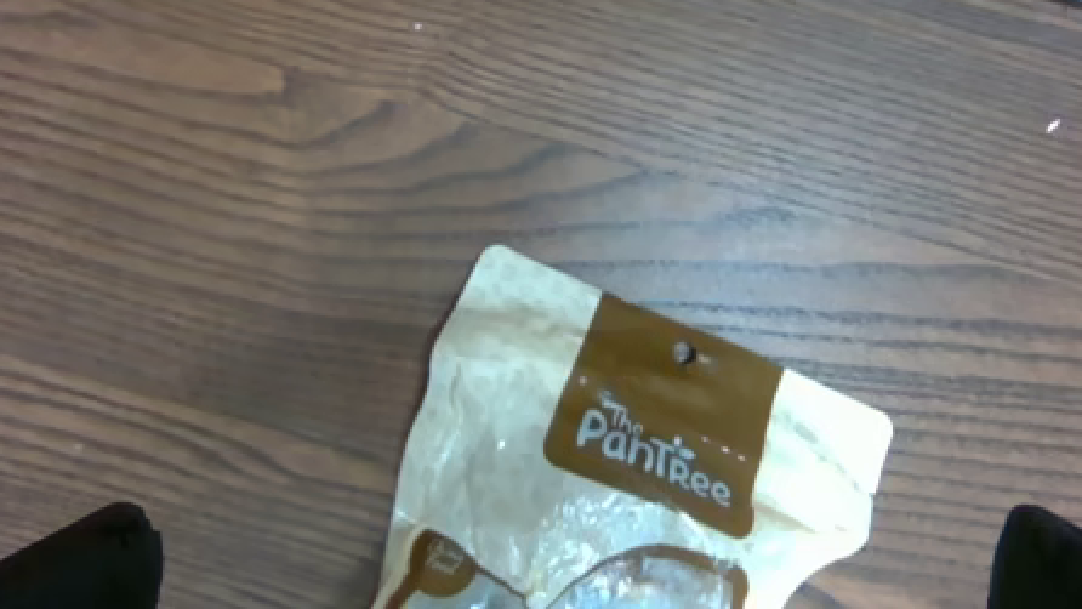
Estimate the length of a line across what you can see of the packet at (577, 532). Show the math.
True span ≈ 13.9 cm
Edges: (402, 473), (783, 603)
Apparent span = √((783 − 402)² + (603 − 473)²) = 403 px
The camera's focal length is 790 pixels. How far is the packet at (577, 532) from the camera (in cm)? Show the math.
Depth = focal length × true span / apparent span = 790 × 13.9 / 403 = 27.2 cm
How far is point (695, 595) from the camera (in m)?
0.259
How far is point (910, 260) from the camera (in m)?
0.287
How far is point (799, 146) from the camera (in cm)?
28.8
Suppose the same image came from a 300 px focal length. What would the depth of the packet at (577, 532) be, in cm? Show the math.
Depth = focal length × true span / apparent span = 300 × 13.9 / 403 = 10.3 cm
